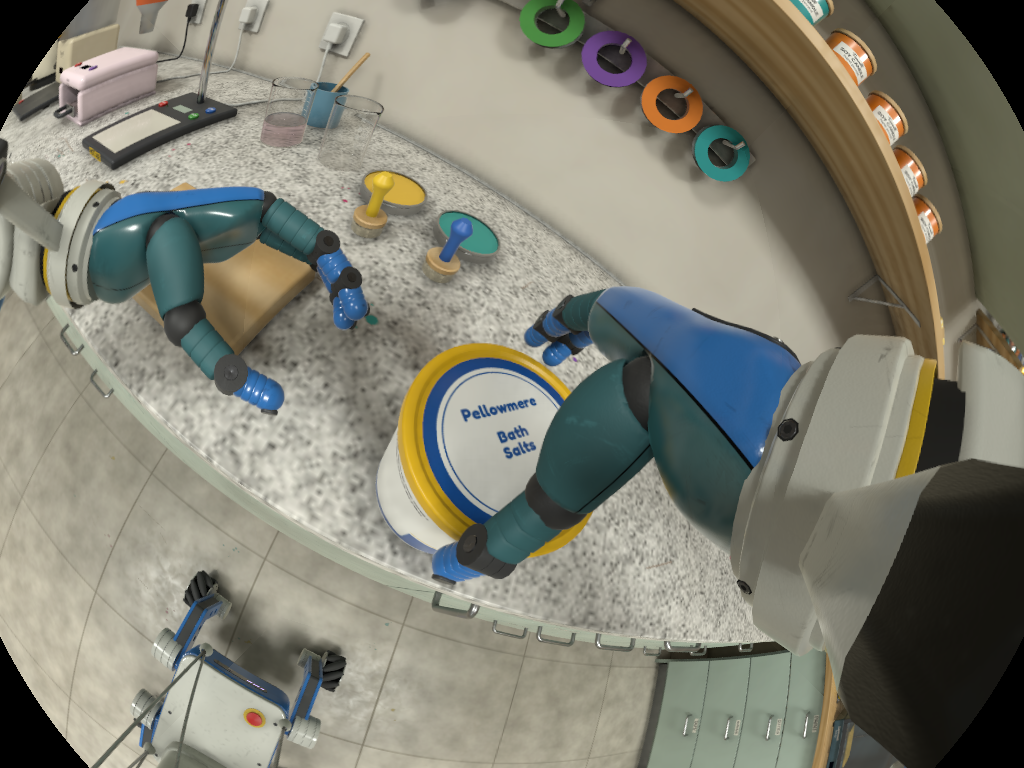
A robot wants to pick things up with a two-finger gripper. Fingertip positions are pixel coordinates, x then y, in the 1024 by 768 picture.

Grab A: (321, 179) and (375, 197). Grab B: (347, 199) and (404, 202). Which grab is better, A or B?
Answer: B

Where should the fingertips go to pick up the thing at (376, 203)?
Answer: [[357, 193], [395, 204]]

